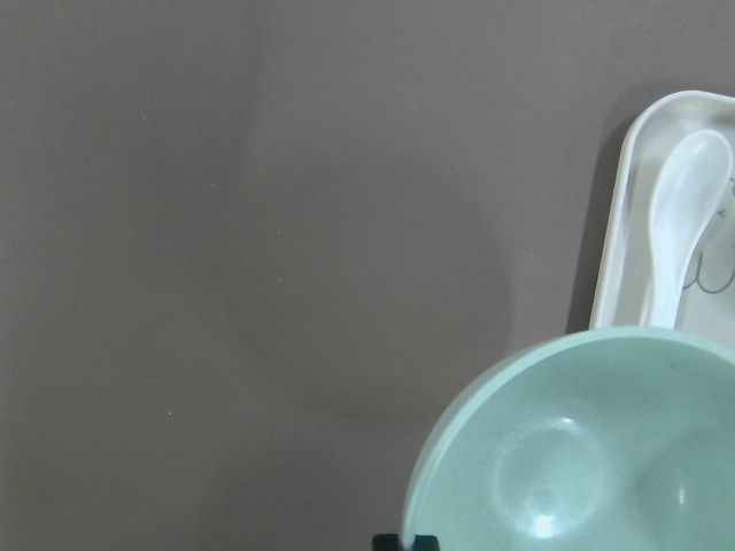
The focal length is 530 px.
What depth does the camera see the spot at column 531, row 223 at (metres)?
0.276 metres
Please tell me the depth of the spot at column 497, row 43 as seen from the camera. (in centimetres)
26.6 centimetres
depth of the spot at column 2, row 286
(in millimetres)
255 millimetres
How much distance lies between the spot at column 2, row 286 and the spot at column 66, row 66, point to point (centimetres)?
10.9 centimetres
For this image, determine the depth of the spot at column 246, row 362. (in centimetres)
26.9 centimetres
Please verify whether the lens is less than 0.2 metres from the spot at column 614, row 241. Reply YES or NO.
NO
